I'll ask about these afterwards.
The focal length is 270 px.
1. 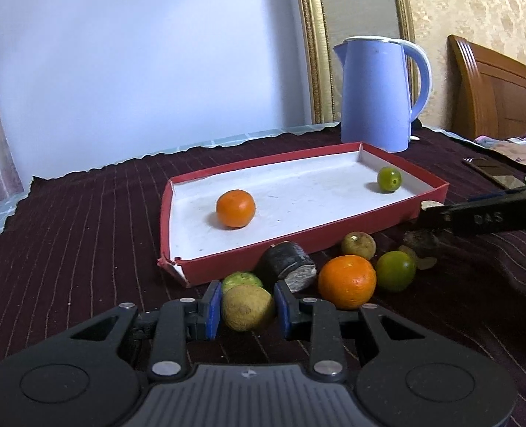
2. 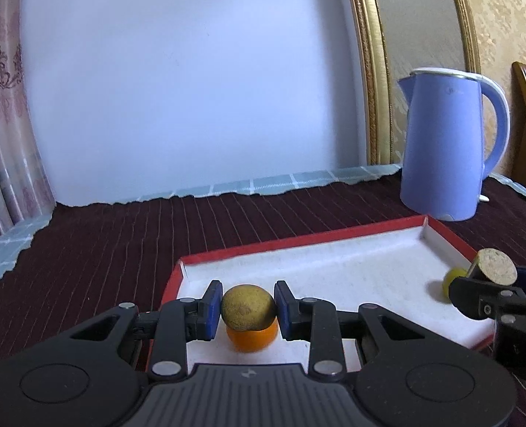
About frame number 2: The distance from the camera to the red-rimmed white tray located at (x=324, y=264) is 12.0 in.
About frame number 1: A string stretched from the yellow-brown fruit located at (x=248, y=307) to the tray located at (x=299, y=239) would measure 4.3 in.
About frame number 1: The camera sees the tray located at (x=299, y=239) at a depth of 8.9 in.
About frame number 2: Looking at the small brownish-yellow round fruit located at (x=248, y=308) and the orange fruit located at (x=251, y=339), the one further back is the orange fruit.
